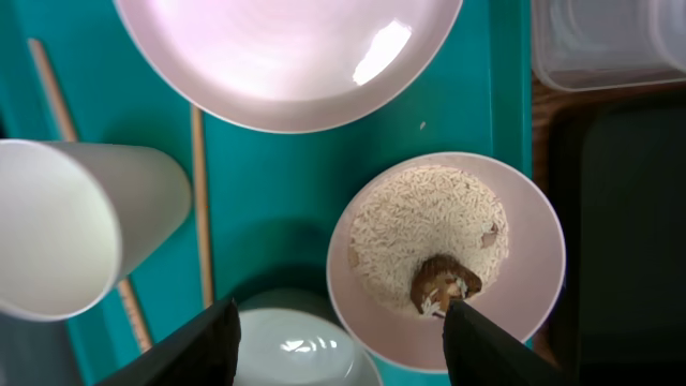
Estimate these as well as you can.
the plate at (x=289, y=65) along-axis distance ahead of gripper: 6 inches.
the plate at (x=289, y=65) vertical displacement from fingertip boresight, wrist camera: Up by 2 inches.
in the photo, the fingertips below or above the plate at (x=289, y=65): Below.
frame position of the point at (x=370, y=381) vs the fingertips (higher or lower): Lower.
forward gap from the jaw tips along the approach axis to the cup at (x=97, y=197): 2 inches.
